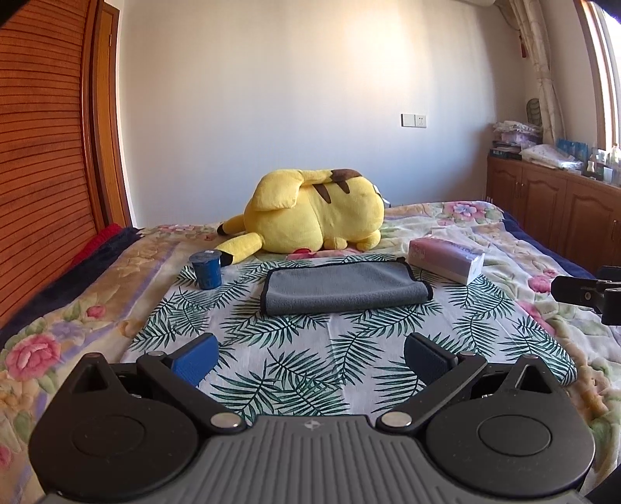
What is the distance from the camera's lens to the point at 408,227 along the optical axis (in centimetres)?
91.6

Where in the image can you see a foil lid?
(205, 256)

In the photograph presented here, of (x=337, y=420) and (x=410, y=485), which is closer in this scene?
(x=410, y=485)

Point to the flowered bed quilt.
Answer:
[51,322]

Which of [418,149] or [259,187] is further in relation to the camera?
[418,149]

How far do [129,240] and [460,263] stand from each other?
3.041 feet

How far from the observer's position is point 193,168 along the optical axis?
5.323 feet

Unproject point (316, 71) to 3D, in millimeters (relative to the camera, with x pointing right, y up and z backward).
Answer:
(20, 1169, -1425)

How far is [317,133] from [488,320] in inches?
59.10

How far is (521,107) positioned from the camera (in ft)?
4.809

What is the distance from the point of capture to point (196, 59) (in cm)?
132.3

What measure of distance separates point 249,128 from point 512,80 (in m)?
1.913

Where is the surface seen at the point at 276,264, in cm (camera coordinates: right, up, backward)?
(-8.3, 0.8, -65.0)

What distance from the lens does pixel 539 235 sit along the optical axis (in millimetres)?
1252

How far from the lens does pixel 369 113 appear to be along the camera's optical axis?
154.6cm

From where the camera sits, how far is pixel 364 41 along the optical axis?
4.405 ft

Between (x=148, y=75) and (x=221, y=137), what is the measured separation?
716 millimetres

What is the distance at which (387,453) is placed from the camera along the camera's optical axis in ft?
0.161

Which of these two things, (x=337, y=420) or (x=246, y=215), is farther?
(x=246, y=215)
